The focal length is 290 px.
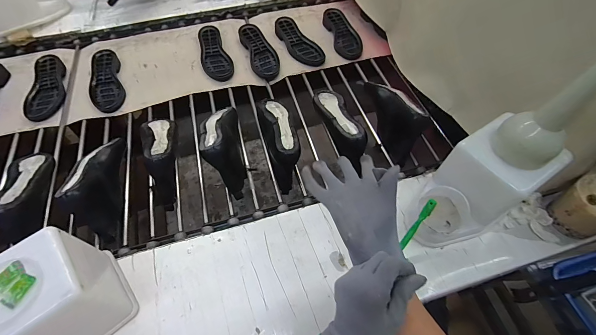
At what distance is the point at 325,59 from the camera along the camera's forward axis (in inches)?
36.85

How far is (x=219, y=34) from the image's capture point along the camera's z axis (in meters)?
0.966

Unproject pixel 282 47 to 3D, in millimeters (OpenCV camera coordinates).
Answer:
(-52, -393, 951)

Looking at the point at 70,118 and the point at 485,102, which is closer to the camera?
the point at 485,102

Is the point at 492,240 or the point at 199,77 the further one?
the point at 199,77

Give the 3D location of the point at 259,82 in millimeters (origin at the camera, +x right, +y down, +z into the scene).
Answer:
(-115, -255, 870)

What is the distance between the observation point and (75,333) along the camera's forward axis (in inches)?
15.93

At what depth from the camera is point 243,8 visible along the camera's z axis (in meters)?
1.084

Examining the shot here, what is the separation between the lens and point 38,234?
406 mm

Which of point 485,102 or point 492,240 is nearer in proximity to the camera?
point 492,240

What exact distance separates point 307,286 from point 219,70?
2.205ft

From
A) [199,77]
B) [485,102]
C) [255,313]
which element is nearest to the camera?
[255,313]

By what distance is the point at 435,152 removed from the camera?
73.6 cm

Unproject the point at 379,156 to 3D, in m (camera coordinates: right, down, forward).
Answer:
(0.205, -0.027, 0.740)

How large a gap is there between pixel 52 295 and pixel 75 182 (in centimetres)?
28.9

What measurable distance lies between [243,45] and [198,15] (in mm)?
252

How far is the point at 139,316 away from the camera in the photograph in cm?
49.3

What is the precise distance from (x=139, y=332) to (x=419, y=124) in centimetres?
74.4

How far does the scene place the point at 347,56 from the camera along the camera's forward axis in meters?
0.965

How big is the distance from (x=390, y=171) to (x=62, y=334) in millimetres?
489

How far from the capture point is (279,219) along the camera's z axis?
59.7 centimetres

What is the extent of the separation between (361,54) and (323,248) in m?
0.669

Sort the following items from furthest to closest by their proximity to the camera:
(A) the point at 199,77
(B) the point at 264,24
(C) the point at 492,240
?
1. (B) the point at 264,24
2. (A) the point at 199,77
3. (C) the point at 492,240
